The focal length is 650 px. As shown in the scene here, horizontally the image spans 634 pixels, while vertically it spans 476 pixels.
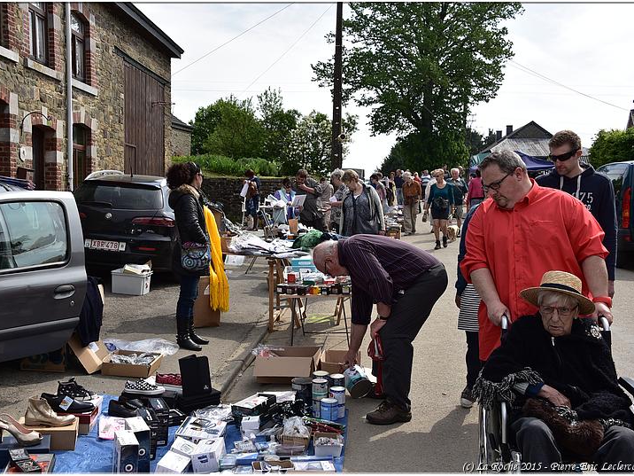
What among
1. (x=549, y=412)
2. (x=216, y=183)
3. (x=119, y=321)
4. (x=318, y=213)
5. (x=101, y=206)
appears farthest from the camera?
(x=216, y=183)

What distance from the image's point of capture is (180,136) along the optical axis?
151 ft

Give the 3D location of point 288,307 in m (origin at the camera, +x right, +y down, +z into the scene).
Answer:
(-0.44, 1.05, 9.84)

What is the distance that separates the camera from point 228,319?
29.7ft

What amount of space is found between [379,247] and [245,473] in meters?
2.07

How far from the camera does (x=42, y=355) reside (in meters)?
6.25

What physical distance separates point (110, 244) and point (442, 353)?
219 inches

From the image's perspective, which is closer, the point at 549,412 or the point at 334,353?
the point at 549,412

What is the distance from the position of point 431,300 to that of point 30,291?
3.32m

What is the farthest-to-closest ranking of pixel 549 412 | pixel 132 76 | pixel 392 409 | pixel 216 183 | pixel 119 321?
pixel 216 183, pixel 132 76, pixel 119 321, pixel 392 409, pixel 549 412

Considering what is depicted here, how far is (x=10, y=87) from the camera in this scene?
42.1ft

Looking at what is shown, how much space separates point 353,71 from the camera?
4747cm

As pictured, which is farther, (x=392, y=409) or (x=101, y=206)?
(x=101, y=206)

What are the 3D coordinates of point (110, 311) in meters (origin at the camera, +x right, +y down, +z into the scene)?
(-2.90, 1.03, 9.03)

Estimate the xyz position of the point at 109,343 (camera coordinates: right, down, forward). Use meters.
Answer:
(-2.30, 1.17, 7.12)

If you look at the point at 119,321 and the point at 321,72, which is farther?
the point at 321,72

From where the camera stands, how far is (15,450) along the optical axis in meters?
4.11

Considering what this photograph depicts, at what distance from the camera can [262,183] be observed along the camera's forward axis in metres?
28.5

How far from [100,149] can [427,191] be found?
9.86 m

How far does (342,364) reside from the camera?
6119 mm

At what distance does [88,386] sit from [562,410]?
4.20 metres

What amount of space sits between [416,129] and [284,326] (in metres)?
41.4

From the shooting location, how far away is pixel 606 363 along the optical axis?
147 inches
